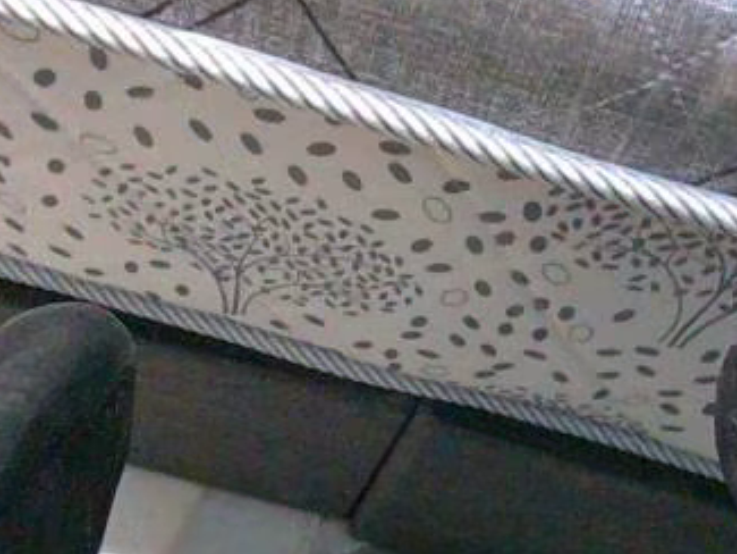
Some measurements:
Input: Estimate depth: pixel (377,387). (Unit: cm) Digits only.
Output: 36.5
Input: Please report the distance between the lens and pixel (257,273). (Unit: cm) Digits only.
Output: 30.7
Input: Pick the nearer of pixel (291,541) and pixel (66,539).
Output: pixel (66,539)
